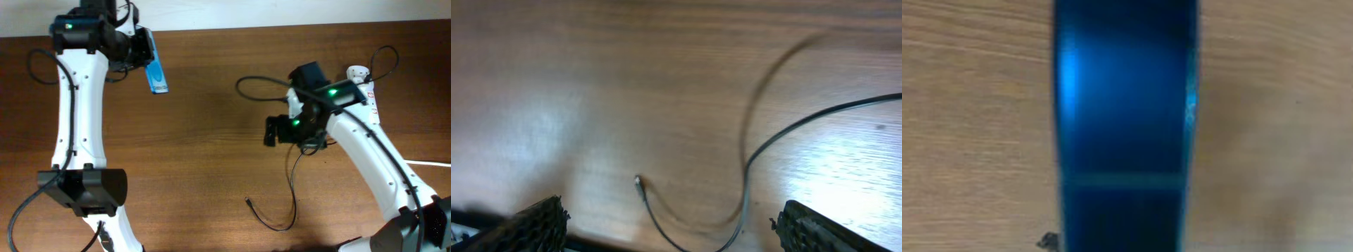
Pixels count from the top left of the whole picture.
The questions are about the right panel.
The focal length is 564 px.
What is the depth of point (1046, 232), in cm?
36.3
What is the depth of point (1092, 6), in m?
0.048
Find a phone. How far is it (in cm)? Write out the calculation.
Position in the image: (1127, 66)
Edge pixels: (1054, 105), (1194, 105)
Span in the image = 1194 − 1054 = 140 px
Real span ≈ 1.3 cm
Distance = focal length × real span / span in the image = 564 × 1.3 / 140 = 5.2 cm
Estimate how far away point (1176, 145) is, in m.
0.051
